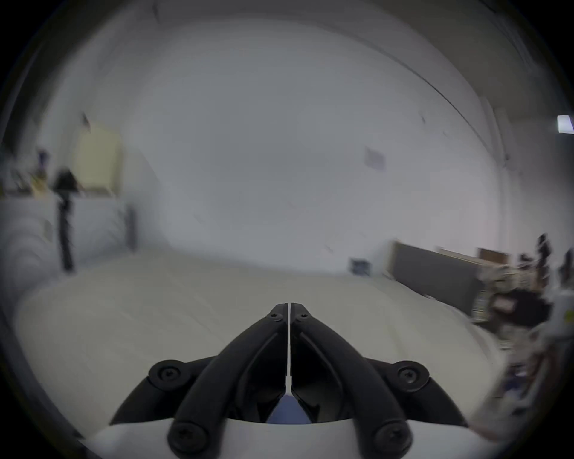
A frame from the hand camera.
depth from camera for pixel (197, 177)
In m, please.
1.11 metres
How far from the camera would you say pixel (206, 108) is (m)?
1.06 metres
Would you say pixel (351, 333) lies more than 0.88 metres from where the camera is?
Nope
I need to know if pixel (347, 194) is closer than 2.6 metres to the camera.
Yep
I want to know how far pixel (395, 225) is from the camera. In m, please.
1.31 metres
